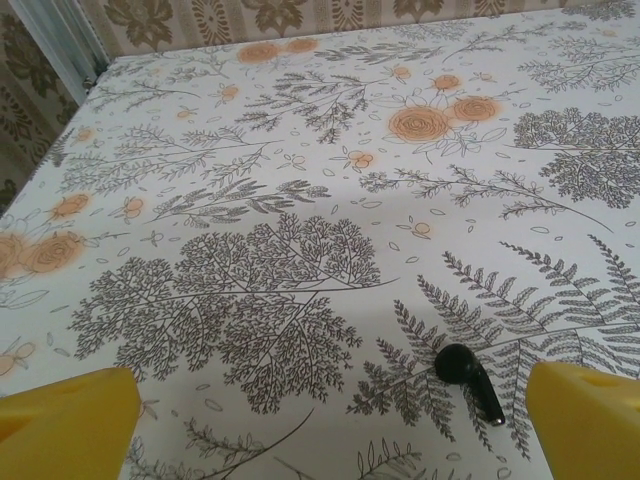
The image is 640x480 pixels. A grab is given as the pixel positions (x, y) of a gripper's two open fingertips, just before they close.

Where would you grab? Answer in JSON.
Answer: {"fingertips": [[445, 422], [464, 321]]}

